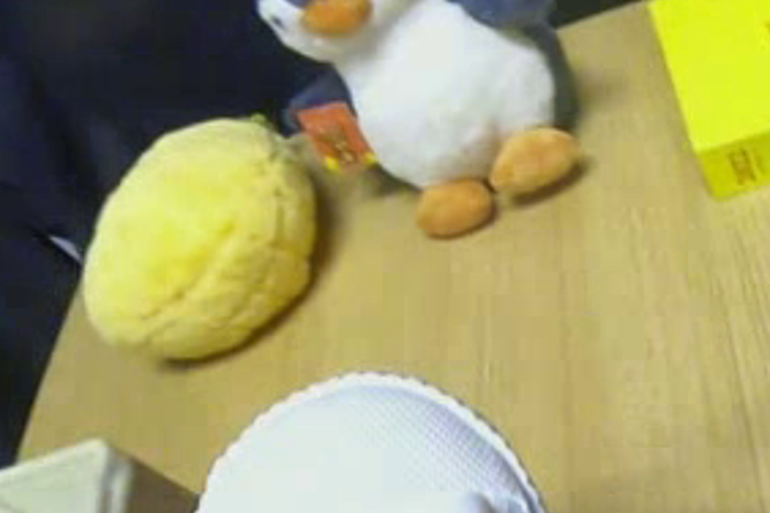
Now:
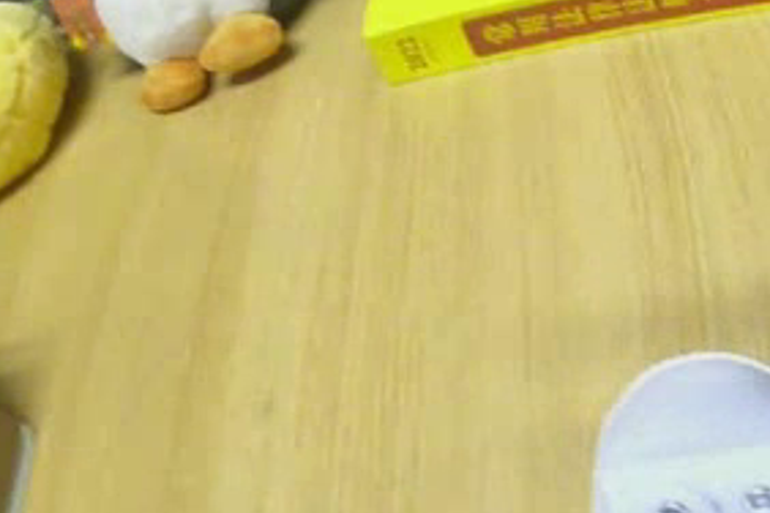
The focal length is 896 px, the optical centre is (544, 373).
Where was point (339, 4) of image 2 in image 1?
[618, 112]
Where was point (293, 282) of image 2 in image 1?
[681, 412]
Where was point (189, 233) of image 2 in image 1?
[531, 364]
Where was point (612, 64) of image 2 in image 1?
out of view
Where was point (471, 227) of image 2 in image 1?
out of view
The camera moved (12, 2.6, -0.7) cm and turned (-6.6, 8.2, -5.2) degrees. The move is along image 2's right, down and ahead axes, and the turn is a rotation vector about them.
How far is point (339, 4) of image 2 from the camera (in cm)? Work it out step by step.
Same point in image 1: (618, 112)
Lens distortion: too large to triangulate
Depth ~ 51.6 cm
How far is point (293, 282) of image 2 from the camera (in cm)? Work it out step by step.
Same point in image 1: (681, 412)
Lens distortion: too large to triangulate
Depth ~ 40.4 cm
